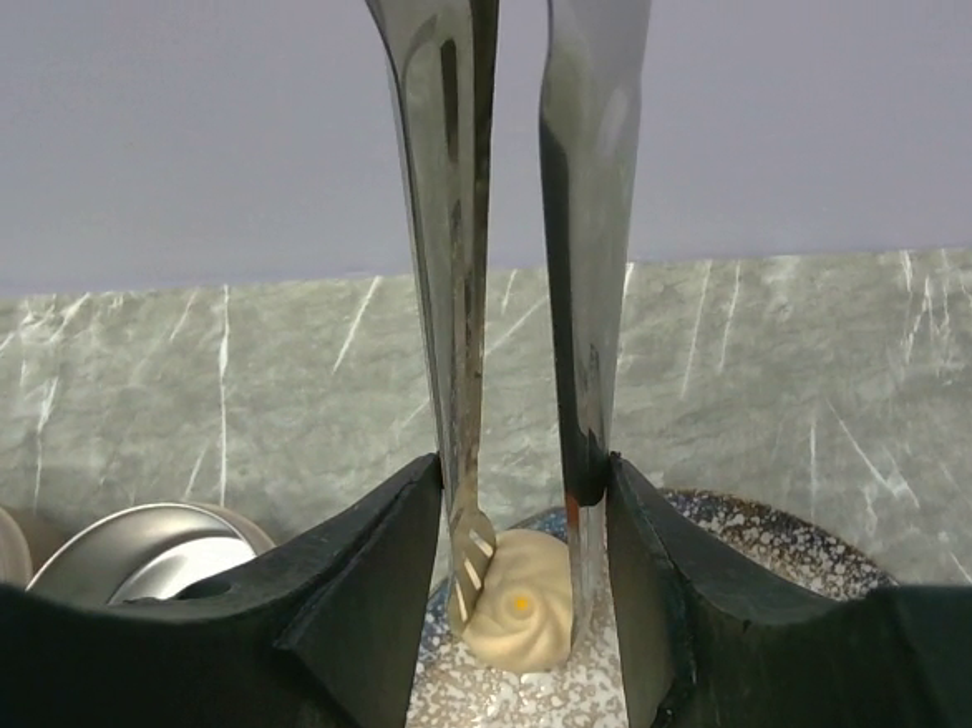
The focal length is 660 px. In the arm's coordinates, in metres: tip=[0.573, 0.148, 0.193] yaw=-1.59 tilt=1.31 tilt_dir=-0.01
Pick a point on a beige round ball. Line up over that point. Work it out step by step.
Beige round ball: pixel (518, 616)
Spot straight below the gripper: (549, 574)
Offset right in the picture ≈ -0.012 m
Offset up in the picture ≈ -0.016 m
Picture right, in the arm's axes = (cos(yaw), sin(yaw)) = (cos(-1.59), sin(-1.59)) = (-0.019, -1.000)
Picture up, in the arm's axes = (-sin(yaw), cos(yaw)) = (1.000, -0.019)
Move = offset right * picture right + offset up * picture up = -0.012 * (-0.019, -1.000) + (-0.016) * (1.000, -0.019) = (-0.016, 0.012) m
Target = tip + move = (0.573, 0.148) + (-0.016, 0.012) = (0.557, 0.160) m
Distance to move = sqrt((-0.016)^2 + 0.012^2) = 0.02000 m
Lined up before moving (within 0.02 m)? 0.02000 >= 0.02, so no
